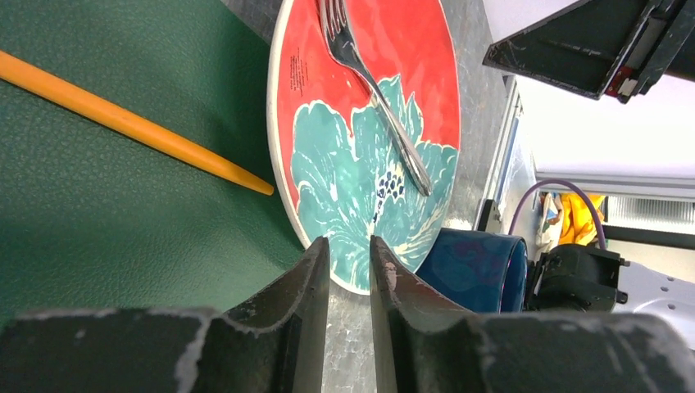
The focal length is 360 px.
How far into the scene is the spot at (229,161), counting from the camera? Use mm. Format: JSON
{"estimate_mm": 157}
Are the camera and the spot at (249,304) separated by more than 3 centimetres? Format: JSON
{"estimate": true}
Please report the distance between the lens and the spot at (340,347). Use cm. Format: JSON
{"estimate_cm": 24.4}
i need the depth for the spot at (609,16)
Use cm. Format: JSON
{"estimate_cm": 21.1}
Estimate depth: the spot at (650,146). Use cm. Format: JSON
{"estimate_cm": 58.2}
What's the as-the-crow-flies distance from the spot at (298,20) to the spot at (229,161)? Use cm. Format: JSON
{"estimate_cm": 7.3}
